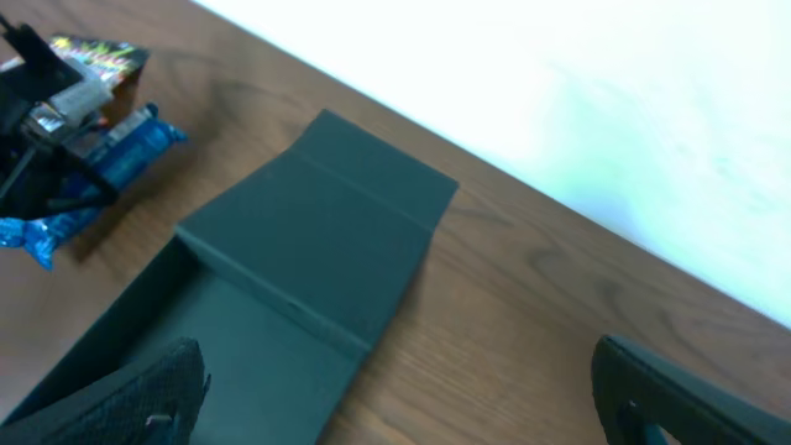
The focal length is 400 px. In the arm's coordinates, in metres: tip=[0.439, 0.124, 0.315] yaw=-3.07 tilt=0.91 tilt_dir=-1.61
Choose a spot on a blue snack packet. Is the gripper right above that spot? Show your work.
Blue snack packet: at (130, 147)
Spot straight below the gripper: (342, 411)
Offset right in the picture ≈ -0.238 m
Offset up in the picture ≈ 0.242 m
Picture right, in the arm's axes = (cos(yaw), sin(yaw)) = (cos(-3.07), sin(-3.07)) = (-0.997, -0.072)
Picture up, in the arm's axes = (-sin(yaw), cos(yaw)) = (0.072, -0.997)
Move = offset right × picture right + offset up × picture up = -0.238 × (-0.997, -0.072) + 0.242 × (0.072, -0.997) = (0.255, -0.224) m
New position = tip + move = (0.439, 0.124) + (0.255, -0.224) = (0.694, -0.100) m
Distance to move = √(0.255² + (-0.224)²) = 0.339 m
Lined up (within 0.02 m)? 0.339 ≥ 0.02, so no
